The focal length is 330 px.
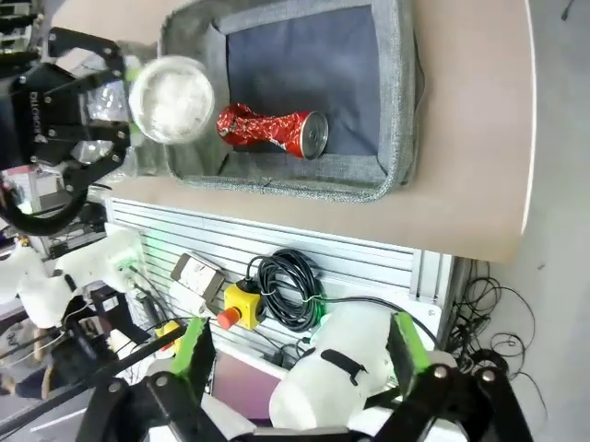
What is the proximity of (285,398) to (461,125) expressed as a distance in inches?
14.53

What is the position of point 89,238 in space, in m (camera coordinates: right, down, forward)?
(-1.603, 0.090, 2.260)

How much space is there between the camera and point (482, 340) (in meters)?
1.088

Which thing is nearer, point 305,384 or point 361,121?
point 361,121

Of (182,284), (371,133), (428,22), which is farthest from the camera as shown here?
(182,284)

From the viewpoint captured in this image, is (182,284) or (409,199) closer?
(409,199)

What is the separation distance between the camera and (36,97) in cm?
16.8

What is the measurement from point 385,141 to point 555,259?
3.186ft

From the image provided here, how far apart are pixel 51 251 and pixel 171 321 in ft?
5.704

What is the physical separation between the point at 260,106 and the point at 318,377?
1.151ft

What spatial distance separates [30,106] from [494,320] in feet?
4.391

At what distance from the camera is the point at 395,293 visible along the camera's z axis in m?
0.524

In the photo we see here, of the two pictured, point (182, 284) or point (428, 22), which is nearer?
point (428, 22)

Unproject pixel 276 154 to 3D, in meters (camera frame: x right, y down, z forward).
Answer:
(-0.024, -0.090, 0.404)

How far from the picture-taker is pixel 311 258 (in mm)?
606

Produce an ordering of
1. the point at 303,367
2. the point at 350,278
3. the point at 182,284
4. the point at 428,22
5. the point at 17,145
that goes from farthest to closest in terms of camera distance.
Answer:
1. the point at 182,284
2. the point at 350,278
3. the point at 303,367
4. the point at 428,22
5. the point at 17,145

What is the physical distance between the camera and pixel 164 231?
2.818ft

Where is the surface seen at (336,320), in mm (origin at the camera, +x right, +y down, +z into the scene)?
(66, 151, 521)

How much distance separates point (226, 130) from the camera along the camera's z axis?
37.9cm

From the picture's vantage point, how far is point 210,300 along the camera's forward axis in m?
0.730

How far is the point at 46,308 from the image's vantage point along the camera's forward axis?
2.399ft

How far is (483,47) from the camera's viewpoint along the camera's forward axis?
0.800 feet

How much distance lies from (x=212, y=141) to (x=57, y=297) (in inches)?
28.86
